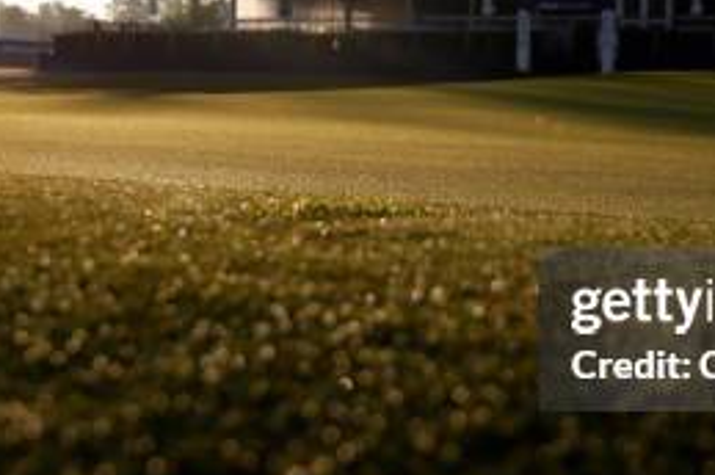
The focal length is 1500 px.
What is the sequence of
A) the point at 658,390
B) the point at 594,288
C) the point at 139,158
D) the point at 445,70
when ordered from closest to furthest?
the point at 658,390, the point at 594,288, the point at 139,158, the point at 445,70

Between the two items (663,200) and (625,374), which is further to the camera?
(663,200)

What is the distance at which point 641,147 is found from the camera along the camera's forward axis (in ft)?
68.8

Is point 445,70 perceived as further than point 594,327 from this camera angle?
Yes

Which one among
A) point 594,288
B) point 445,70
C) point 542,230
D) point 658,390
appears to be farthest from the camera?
point 445,70

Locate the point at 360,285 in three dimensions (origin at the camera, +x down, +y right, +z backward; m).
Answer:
(0.20, 0.01, -6.26)

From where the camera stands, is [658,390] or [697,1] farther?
[697,1]

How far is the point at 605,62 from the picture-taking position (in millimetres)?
42884

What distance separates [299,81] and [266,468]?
4084cm

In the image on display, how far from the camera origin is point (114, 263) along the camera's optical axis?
6.50 m

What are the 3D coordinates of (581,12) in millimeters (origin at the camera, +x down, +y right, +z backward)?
(-7404, 7367, -48992)

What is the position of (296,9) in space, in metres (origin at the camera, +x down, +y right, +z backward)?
(-9.47, -2.53, -62.08)

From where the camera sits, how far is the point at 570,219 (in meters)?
8.66

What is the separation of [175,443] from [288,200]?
14.8 ft

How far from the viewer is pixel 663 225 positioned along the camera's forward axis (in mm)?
8551

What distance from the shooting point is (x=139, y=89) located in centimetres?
4035

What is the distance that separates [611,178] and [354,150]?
4.36 metres

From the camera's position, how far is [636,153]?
64.7 feet

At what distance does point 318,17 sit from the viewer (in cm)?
6153

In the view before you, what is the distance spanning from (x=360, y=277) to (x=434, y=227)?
1598 millimetres

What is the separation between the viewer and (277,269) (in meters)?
6.55

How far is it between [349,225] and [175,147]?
11.1 meters

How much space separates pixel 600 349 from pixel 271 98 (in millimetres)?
27838
